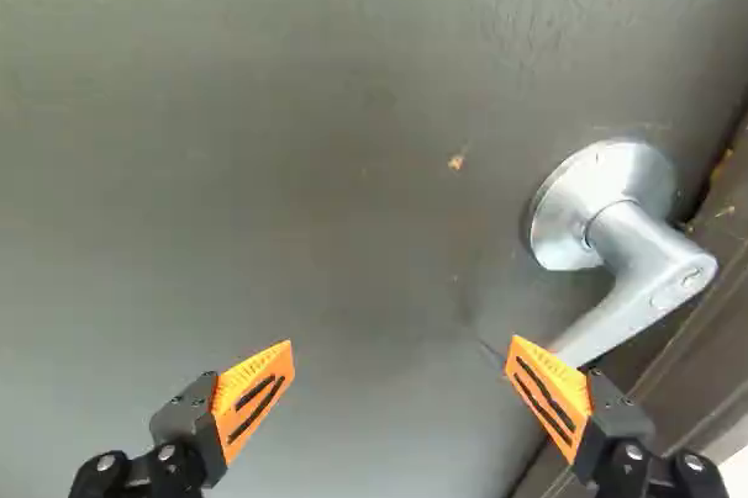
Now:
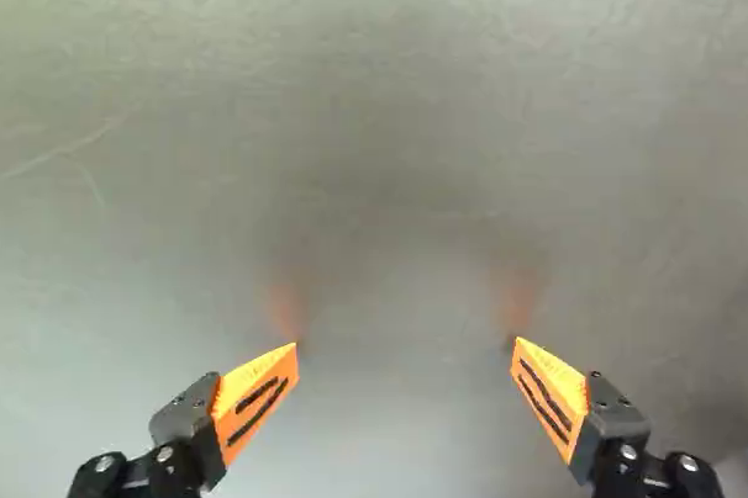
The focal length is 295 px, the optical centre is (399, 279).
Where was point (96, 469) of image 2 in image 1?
on the gripper
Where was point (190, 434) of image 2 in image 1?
on the gripper
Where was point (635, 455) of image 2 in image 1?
on the gripper
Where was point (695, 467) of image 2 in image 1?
on the gripper
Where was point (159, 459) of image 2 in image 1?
on the gripper
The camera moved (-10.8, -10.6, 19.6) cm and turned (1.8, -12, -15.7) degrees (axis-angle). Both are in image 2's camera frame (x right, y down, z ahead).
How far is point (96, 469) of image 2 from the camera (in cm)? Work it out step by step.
In image 1: it moves with the camera, so can't triangulate
Depth: about 9.6 cm
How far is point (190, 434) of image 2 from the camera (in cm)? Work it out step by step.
In image 1: it moves with the camera, so can't triangulate
Depth: about 10.7 cm
